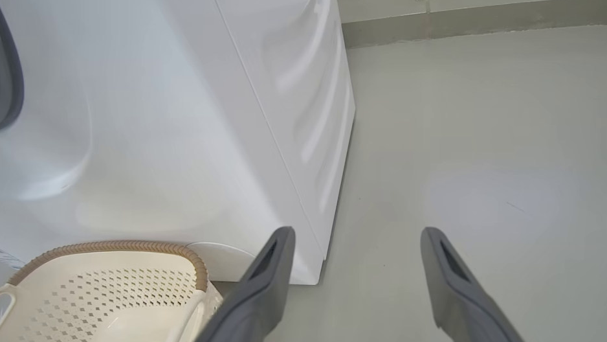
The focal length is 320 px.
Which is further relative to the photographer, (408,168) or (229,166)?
(408,168)

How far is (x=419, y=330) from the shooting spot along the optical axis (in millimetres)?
357

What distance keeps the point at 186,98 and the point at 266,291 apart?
0.179 metres

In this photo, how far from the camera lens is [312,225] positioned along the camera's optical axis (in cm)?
40.1

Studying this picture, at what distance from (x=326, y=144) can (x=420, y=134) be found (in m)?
0.237

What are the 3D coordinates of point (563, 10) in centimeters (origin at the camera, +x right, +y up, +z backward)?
(64.7, 40.4, -71.0)

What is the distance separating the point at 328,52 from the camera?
48.8cm

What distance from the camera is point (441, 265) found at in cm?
7.8

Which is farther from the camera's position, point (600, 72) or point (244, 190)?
point (600, 72)

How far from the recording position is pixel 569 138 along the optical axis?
0.485 m

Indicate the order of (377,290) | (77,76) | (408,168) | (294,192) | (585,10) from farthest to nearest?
(585,10), (408,168), (377,290), (294,192), (77,76)

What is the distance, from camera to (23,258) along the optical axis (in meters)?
0.550

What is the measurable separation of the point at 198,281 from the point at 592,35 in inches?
37.62

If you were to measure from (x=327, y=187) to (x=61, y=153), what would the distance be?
304 mm

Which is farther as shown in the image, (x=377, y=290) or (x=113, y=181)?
(x=377, y=290)

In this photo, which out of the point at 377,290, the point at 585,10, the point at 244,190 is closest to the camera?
the point at 244,190

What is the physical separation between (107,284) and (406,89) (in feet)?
2.157

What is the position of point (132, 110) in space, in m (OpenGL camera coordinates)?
(-0.121, 0.043, -0.244)

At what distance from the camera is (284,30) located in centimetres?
33.0

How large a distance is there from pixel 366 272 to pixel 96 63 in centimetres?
37.0

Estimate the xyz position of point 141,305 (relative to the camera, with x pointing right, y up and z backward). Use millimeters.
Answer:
(-236, -198, -488)

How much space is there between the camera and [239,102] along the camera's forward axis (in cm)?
24.9

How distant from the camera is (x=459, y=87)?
2.169ft
